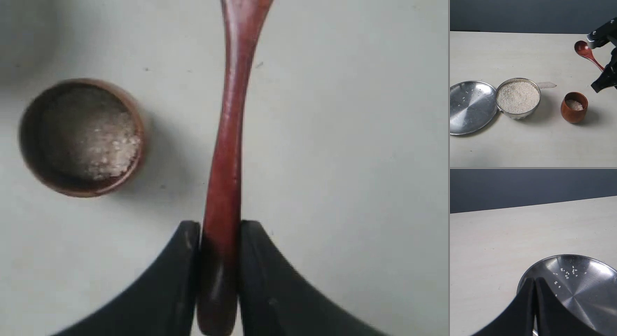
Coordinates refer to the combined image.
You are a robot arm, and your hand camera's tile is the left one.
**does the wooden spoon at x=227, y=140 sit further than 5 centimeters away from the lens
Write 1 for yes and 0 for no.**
1

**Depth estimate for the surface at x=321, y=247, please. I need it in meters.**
0.324 meters

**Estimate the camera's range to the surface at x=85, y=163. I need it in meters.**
0.226 meters

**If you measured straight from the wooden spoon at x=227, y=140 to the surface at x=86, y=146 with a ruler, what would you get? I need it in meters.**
0.147 meters

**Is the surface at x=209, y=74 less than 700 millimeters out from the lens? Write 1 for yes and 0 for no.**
1

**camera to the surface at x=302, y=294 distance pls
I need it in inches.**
2.9 inches

